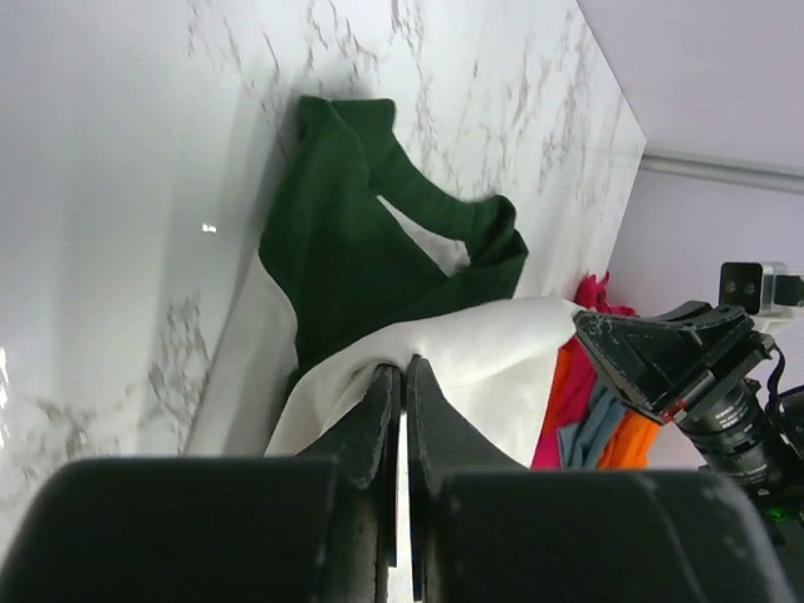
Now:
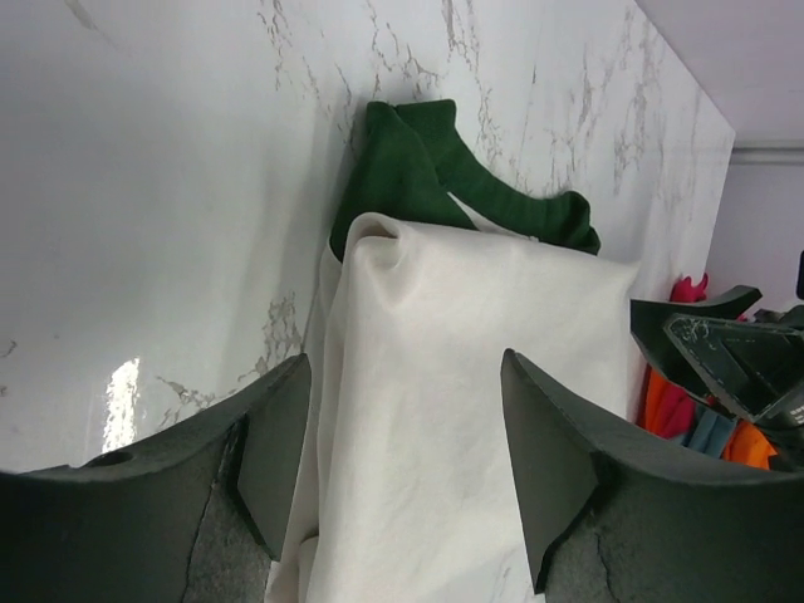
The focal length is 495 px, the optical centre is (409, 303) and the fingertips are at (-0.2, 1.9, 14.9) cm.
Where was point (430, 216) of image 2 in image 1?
[361, 224]
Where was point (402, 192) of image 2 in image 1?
[336, 199]
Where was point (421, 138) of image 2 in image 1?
[359, 140]
